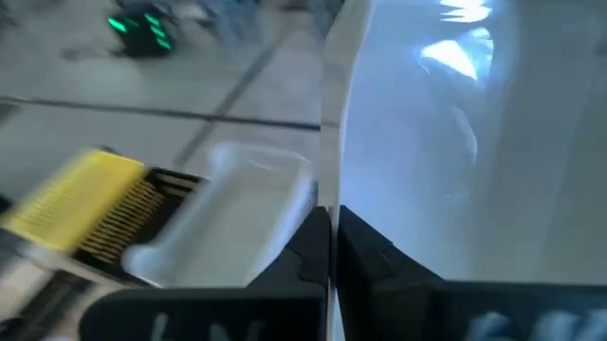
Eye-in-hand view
From where the picture was taken, the spot at pixel (x=230, y=68) is about 8 ft away.
From where the picture was taken, the spot at pixel (x=86, y=66) is about 10 ft away.
From where the picture was taken, the spot at pixel (x=113, y=101) is about 8 ft away.
From where the picture was taken, the spot at pixel (x=318, y=99) is about 7 ft away.
The vector from the spot at pixel (x=556, y=58) to the spot at pixel (x=318, y=99) has a length of 6 ft.
With the spot at pixel (x=556, y=58) set to zero depth, the spot at pixel (x=19, y=325) sits at 1 ft.
